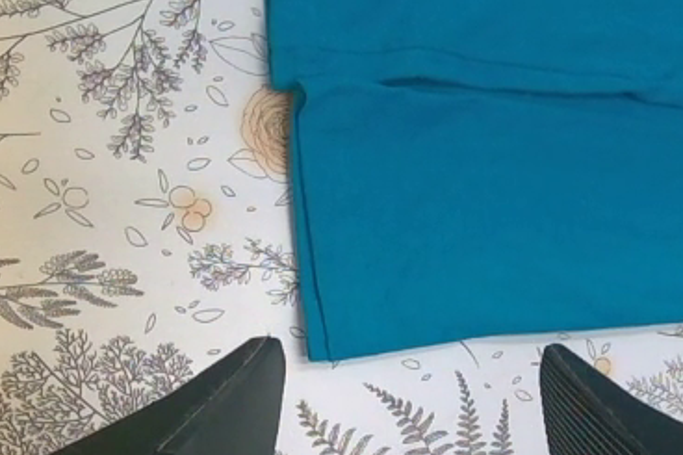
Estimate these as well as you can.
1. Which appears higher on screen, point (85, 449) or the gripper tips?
The gripper tips
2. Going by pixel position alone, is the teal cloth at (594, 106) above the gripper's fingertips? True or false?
True
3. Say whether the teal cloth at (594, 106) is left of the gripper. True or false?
False
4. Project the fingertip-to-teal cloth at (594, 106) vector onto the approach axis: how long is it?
21.0 centimeters
